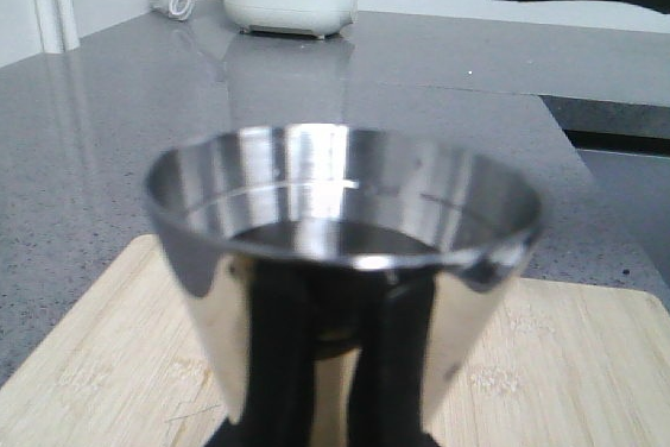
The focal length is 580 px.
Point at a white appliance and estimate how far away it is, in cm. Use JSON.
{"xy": [318, 16], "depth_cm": 89.2}
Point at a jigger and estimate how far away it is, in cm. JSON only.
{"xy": [290, 274], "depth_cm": 5.5}
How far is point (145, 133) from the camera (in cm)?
51.9
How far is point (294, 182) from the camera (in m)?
0.109
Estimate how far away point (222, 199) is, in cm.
9.8
